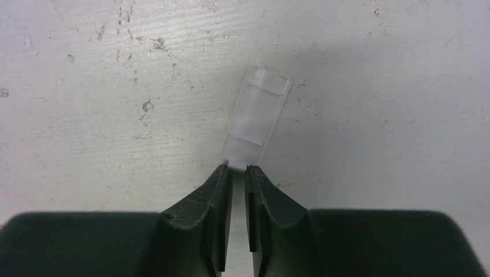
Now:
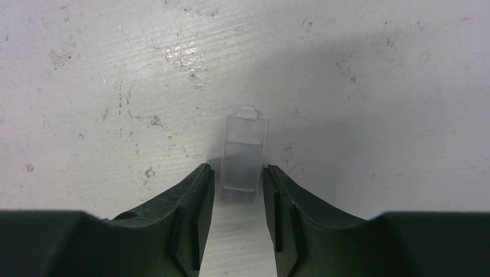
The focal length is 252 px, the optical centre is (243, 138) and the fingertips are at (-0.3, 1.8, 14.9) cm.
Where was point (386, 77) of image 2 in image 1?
[411, 12]
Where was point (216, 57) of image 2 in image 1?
out of view
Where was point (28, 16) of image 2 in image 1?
out of view
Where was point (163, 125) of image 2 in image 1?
[167, 50]
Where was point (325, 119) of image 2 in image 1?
[344, 55]
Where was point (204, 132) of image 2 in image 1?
[214, 61]
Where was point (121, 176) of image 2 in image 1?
[114, 108]
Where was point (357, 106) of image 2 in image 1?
[378, 43]
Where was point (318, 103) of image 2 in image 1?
[338, 37]
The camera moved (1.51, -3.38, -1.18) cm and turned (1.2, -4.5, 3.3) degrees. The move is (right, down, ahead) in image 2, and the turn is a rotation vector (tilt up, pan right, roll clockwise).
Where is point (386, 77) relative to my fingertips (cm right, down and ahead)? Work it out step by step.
Same point in image 1: (411, 12)
Lens distortion: small
Corrected for the turn = (411, 12) rotated by (-1.2, 4.5, -3.3) degrees = (431, 1)
Disparity in y = 1 − 77 = -76 px
Pixels from centre = 1 − 138 = -137 px
Depth = (focal length × move down − pixels from centre × move ahead) ÷ disparity = (252 × (-3.38) − (-137) × (-1.18)) ÷ (-76) = (-851.76 − 161.66) ÷ (-76) = -1013.42 ÷ (-76) = 13.3 cm
Right of the camera ≈ 7.7 cm
Down from the camera ≈ -3.3 cm
From the fingertips = (right, down, depth) − fingertips = (7.7, -3.3, 13.3) − (-0.3, 1.8, 14.9) = (8.0, -5.1, -1.6) cm
If I closed now, would that point be between the fingertips? no
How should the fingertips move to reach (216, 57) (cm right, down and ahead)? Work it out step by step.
Same point in image 1: out of view, so can't triangulate
Depth ≈ 13.4 cm
Right of the camera = (x − centre x) × depth ÷ focal length = (216 − 243) × 13.4 ÷ 252 = -1.4 cm
Down from the camera = (y − centre y) × depth ÷ focal length = (57 − 138) × 13.4 ÷ 252 = -4.3 cm
From the fingertips = (right, down, depth) − fingertips = (-1.4, -4.3, 13.4) − (-0.3, 1.8, 14.9) = (-1.1, -6.1, -1.5) cm
If I closed now, would that point be between the fingertips? no
